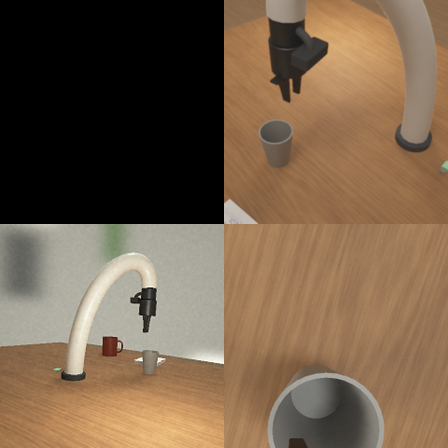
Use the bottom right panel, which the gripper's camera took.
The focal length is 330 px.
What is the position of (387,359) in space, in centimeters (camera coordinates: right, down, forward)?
(4.6, 2.1, 30.4)

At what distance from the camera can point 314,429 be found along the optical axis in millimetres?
275

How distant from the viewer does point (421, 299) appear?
30.4cm

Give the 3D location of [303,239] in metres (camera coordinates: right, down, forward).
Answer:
(-0.029, -0.084, 0.287)

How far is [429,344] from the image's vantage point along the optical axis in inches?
12.13

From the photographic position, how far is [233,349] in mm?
286

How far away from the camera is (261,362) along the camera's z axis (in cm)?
29.0

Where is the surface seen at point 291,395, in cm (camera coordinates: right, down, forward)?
(-3.9, 5.3, 29.2)

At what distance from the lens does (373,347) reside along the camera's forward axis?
0.990ft

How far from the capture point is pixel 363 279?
0.296m

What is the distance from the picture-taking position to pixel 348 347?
0.299 meters

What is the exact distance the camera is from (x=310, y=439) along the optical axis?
0.257 metres
